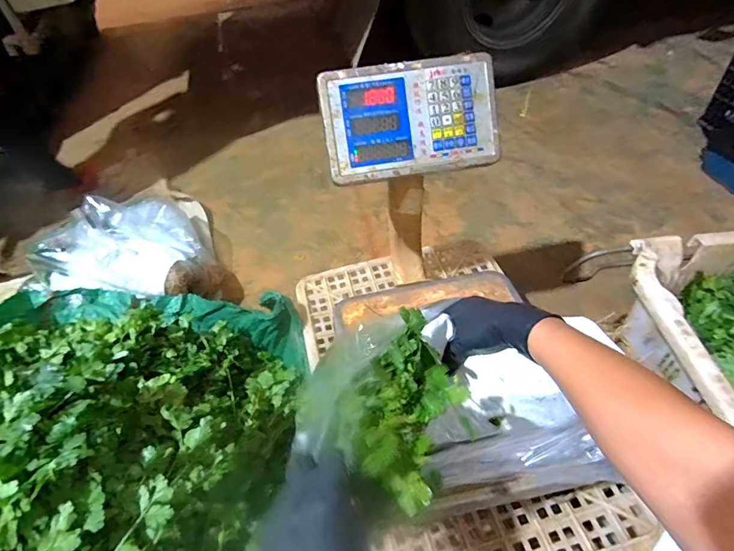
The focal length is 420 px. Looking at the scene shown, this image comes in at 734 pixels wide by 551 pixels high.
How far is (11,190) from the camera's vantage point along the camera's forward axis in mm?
1336

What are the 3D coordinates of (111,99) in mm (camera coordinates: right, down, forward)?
(-1234, -852, 2005)

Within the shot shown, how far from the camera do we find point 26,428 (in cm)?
38.4

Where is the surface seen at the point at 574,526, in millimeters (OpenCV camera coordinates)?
(261, 316, 536)

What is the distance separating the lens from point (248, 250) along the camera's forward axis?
3.909 feet

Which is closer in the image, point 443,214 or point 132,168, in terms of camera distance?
point 443,214

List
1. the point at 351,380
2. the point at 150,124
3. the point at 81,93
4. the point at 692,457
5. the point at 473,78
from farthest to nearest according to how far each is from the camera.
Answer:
the point at 81,93, the point at 150,124, the point at 473,78, the point at 351,380, the point at 692,457

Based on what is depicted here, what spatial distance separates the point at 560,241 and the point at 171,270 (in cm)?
97.3

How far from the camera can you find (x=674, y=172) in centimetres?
127.7

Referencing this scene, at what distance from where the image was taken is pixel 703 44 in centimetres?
172.1

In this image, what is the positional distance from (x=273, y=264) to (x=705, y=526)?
1.02 m

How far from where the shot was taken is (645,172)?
51.20 inches

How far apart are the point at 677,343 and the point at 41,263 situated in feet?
3.73

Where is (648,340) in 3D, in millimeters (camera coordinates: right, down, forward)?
(389, 90, 591)

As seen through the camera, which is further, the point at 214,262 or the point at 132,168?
the point at 132,168

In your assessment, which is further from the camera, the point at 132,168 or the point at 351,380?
the point at 132,168

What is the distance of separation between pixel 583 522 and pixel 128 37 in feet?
8.48

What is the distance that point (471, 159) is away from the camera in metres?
0.59

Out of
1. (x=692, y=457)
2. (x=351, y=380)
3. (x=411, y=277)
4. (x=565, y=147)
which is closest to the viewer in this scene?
(x=692, y=457)

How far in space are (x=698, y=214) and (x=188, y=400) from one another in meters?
1.31

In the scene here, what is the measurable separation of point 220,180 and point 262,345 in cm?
94.3

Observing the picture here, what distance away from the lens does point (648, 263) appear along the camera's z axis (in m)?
0.56

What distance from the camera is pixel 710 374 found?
455 millimetres
